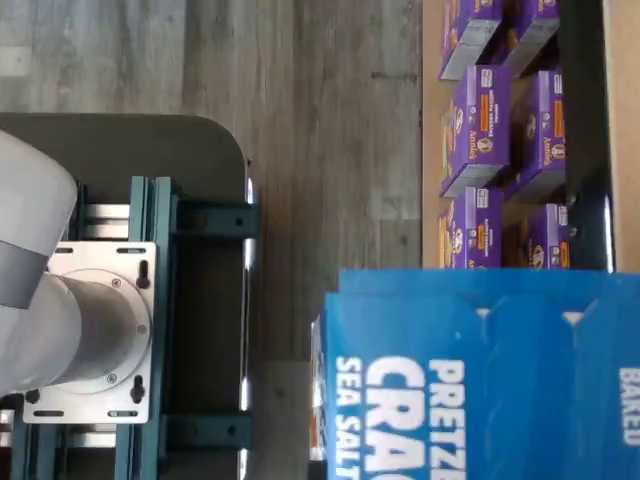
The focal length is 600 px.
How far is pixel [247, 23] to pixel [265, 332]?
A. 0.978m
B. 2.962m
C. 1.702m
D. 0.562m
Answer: D
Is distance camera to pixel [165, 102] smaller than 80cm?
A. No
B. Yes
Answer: A
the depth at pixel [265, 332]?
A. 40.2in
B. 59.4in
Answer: A
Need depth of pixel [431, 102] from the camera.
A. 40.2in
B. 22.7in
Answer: A
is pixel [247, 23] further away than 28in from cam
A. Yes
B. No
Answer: A
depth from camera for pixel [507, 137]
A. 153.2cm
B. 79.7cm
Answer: B
